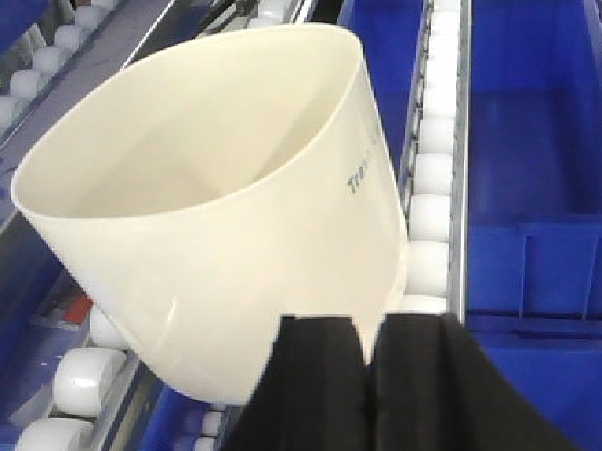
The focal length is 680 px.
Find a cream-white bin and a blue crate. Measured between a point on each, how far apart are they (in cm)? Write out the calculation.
Cream-white bin: at (176, 159), depth ~ 33.3 cm
Blue crate: at (590, 386), depth ~ 70.6 cm
Gap across the image ~ 39.2 cm
Depth gap = 70.6 - 33.3 = 37.3 cm
Distance = sqrt(gap across the image**2 + depth gap**2) = sqrt(39.2**2 + 37.3**2) = 54.1 cm
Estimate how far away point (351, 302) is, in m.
0.267
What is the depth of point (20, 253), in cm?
35.7
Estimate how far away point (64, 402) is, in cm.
30.0
